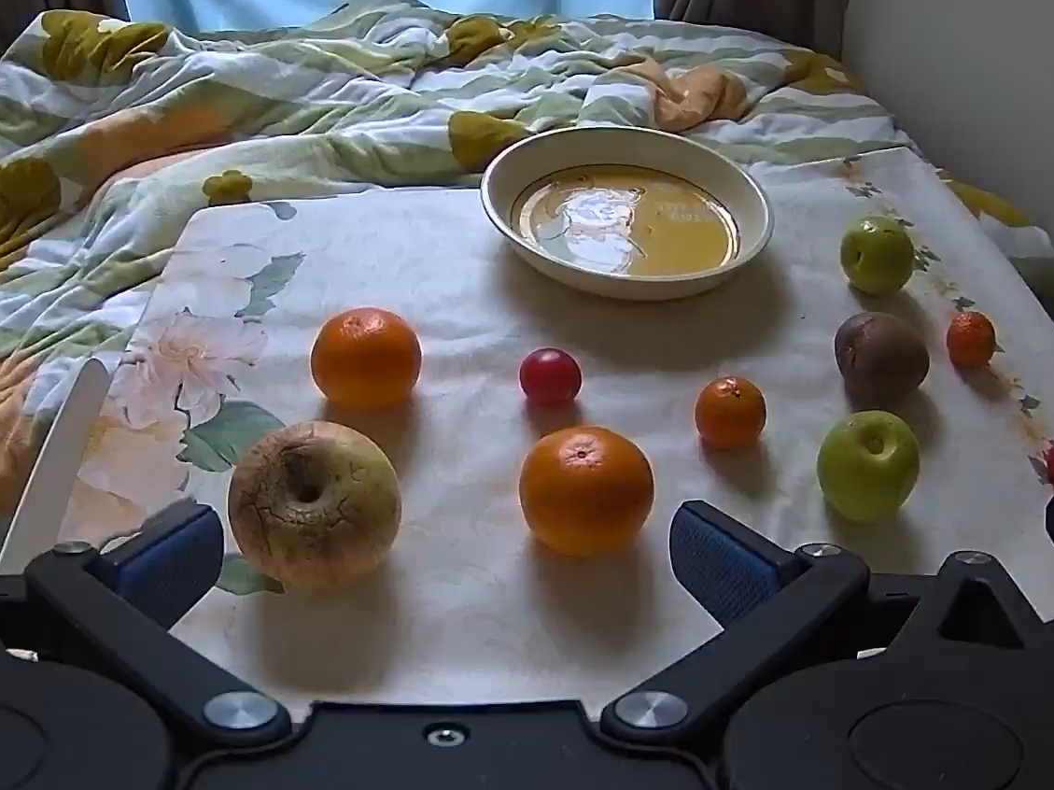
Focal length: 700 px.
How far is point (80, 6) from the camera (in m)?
1.31
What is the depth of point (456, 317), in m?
0.42
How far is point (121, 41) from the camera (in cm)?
101.2
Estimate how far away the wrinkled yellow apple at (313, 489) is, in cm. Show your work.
Actual size ≈ 6.9 cm
Edges: (307, 422), (322, 590)
Size in the image = √((322 - 307)² + (590 - 422)²) = 169 px
Distance = focal length · actual size / size in the image = 700 · 6.9 / 169 = 28.6 cm
